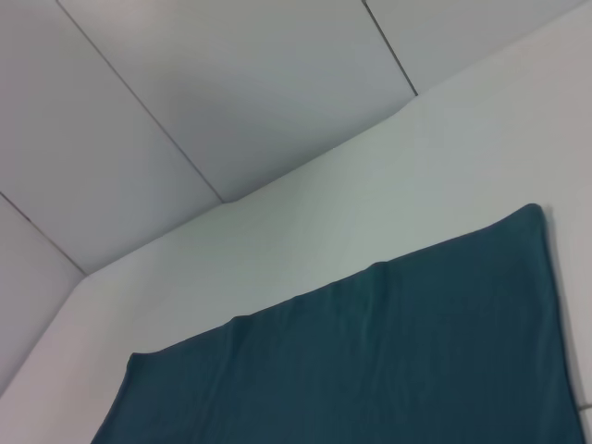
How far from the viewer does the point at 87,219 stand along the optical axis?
3.575ft

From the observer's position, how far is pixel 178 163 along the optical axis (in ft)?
3.196

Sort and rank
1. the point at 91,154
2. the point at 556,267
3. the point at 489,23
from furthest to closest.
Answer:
1. the point at 91,154
2. the point at 489,23
3. the point at 556,267

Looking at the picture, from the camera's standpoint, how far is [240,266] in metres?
0.768

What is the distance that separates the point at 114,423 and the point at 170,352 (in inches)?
3.93

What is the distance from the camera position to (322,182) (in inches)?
32.04

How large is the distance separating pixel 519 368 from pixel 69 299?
0.977 metres

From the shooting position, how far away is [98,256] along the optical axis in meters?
1.143

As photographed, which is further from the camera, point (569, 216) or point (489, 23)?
point (489, 23)

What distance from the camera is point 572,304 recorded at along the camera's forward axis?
0.395m

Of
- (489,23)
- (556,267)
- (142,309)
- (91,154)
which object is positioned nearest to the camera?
(556,267)

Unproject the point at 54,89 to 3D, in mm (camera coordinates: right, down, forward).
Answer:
(-408, -222, 931)

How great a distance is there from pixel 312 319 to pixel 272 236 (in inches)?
9.07

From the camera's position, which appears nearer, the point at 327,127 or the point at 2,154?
the point at 327,127

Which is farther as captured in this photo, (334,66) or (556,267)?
(334,66)

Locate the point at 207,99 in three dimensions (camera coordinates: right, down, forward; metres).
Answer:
(-0.149, -0.198, 0.892)

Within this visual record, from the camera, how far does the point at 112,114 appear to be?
3.082 feet

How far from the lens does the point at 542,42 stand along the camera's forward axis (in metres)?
0.725

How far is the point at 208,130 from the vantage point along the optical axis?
0.925 metres

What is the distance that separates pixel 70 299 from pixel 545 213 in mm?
950

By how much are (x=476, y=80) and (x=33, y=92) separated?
2.316ft

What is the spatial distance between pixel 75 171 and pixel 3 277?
24.6 centimetres

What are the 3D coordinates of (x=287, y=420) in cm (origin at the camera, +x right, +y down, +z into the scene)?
(-1.2, 16.8, 48.1)
